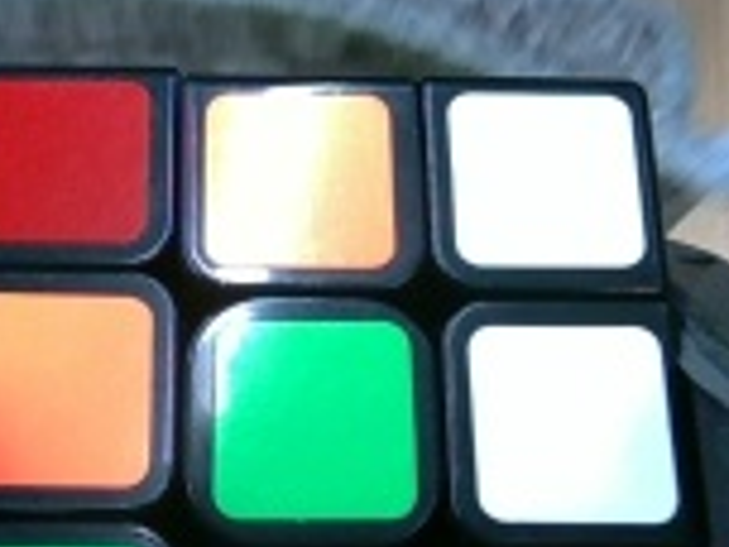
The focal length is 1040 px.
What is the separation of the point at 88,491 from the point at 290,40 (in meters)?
0.064

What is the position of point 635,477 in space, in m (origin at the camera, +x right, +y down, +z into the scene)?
(0.021, 0.017, 0.087)

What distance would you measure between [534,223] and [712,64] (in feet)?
0.586

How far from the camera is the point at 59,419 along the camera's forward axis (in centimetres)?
8.1

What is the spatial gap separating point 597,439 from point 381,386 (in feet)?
0.059

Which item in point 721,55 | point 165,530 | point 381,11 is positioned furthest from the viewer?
point 721,55

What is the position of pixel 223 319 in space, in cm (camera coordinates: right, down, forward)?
(-1.2, 0.4, 8.7)

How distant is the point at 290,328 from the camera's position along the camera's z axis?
8.8 centimetres

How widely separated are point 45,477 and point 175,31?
0.195 feet

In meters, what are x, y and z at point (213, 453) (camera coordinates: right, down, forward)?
(-0.012, 0.015, 0.084)

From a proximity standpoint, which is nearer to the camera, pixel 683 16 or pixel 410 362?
pixel 410 362

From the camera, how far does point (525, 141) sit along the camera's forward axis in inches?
3.76

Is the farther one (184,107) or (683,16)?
(683,16)

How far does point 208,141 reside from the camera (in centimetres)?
9.1

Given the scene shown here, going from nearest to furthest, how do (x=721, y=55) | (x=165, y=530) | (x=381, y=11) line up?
(x=165, y=530)
(x=381, y=11)
(x=721, y=55)

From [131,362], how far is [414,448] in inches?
0.95

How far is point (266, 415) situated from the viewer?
0.279ft

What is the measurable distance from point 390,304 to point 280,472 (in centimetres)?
1.7

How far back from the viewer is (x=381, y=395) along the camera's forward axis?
8.7 centimetres

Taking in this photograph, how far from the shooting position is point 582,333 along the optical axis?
0.091 metres

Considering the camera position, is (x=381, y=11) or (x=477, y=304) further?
(x=381, y=11)

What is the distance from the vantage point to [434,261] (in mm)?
91

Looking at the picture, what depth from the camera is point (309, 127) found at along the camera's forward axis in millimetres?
93
